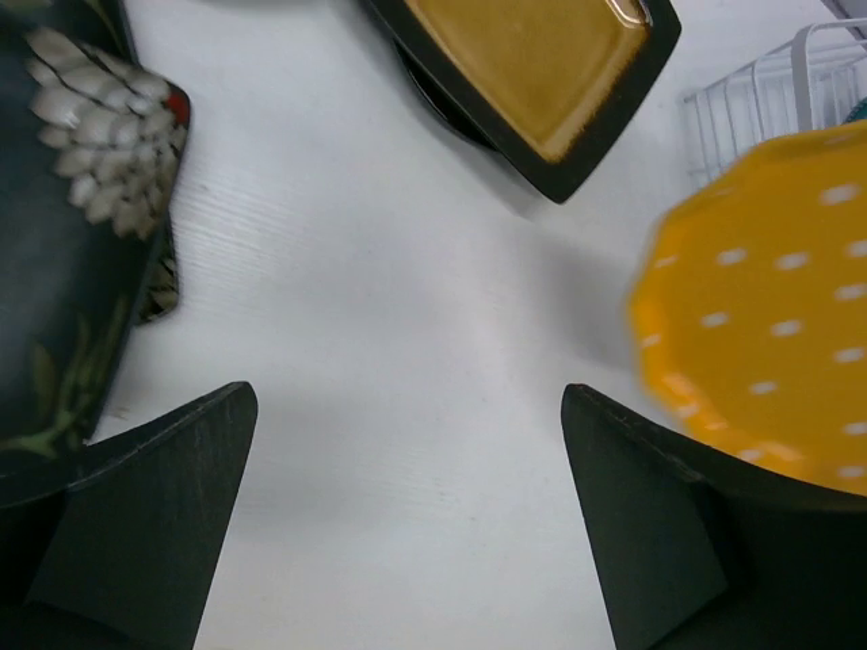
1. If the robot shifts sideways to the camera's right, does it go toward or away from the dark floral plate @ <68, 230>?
Away from.
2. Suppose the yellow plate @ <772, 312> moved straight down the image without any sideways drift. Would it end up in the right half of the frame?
Yes.
